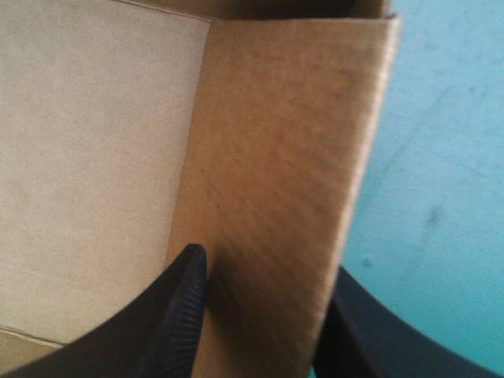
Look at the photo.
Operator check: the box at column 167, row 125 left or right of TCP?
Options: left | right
left
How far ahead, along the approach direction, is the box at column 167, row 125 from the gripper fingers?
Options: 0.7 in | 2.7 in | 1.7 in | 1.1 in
2.7 in
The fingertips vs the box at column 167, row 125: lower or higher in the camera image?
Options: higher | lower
lower
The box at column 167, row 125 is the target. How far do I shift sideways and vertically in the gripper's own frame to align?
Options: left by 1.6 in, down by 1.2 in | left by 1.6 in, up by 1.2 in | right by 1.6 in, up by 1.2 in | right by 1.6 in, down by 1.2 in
left by 1.6 in, up by 1.2 in
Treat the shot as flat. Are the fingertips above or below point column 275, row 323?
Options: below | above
above
